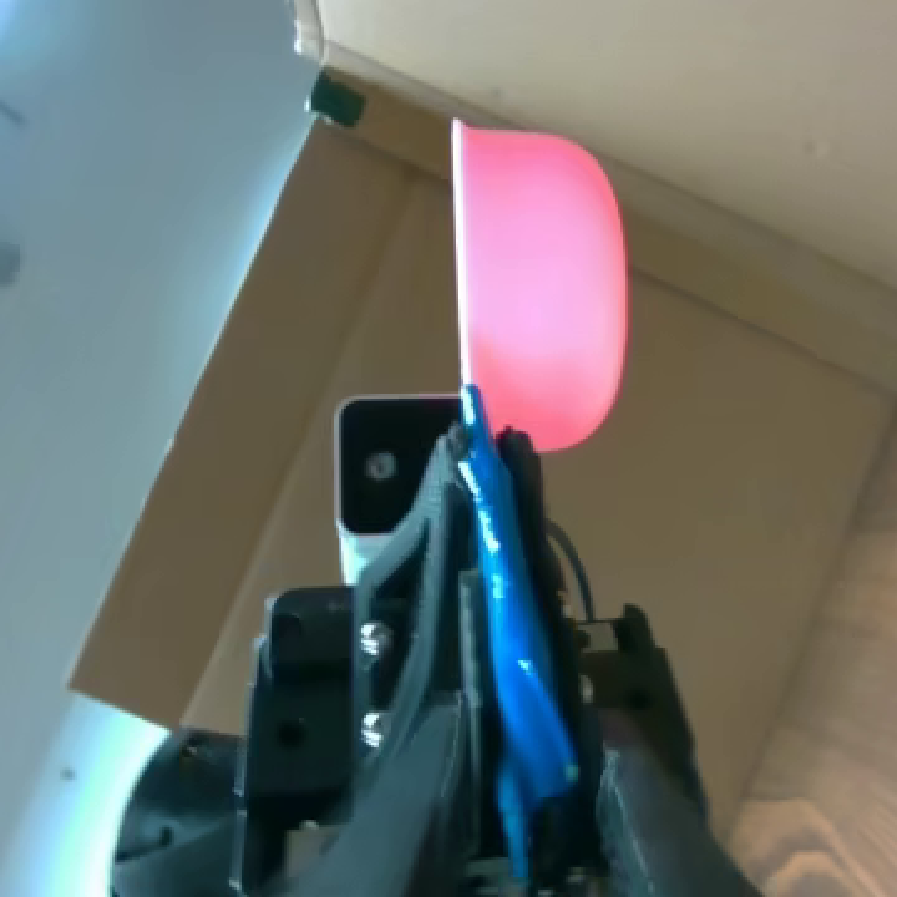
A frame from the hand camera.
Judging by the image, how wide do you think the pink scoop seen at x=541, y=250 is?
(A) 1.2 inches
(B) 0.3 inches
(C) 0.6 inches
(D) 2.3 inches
(A)
